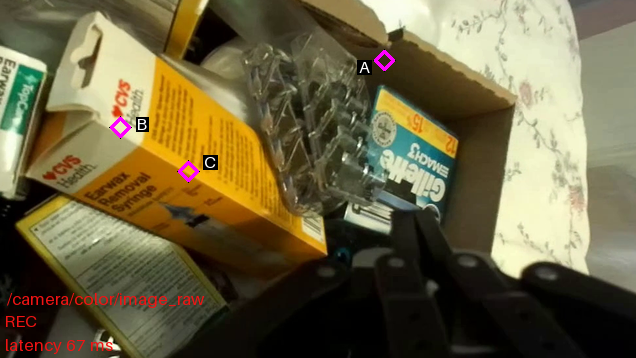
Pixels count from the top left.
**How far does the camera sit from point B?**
About 15.2 cm

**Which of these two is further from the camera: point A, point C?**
Point A

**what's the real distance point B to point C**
About 2.9 cm

